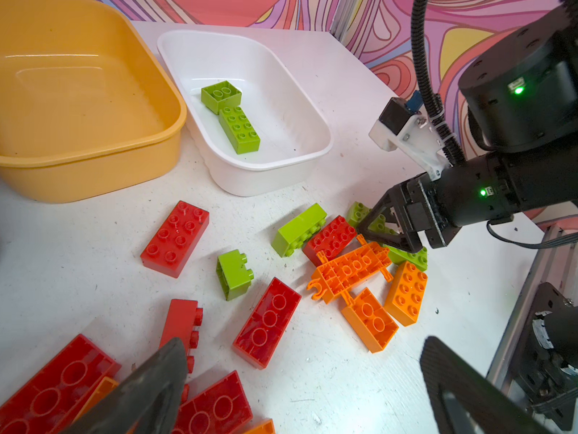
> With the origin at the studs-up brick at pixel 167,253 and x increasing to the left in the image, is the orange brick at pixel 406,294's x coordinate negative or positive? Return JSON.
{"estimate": "negative"}
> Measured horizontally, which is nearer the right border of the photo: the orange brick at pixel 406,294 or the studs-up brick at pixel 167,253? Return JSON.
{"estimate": "the orange brick"}
